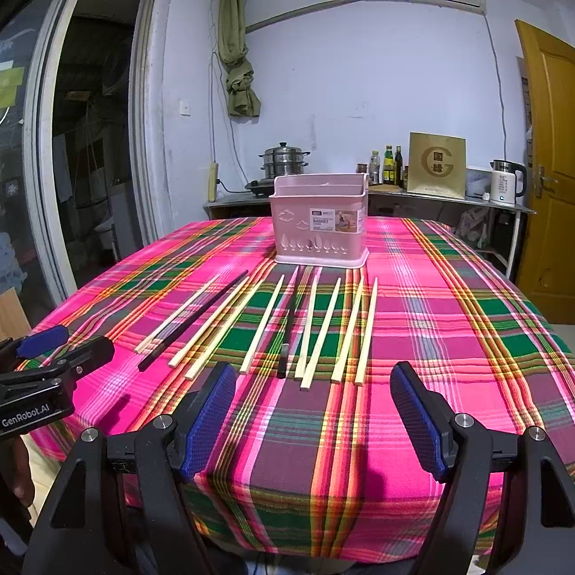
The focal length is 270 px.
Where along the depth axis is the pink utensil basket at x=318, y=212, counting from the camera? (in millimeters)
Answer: 383
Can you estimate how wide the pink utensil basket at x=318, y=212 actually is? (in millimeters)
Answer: 143
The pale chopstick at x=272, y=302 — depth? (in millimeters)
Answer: 321
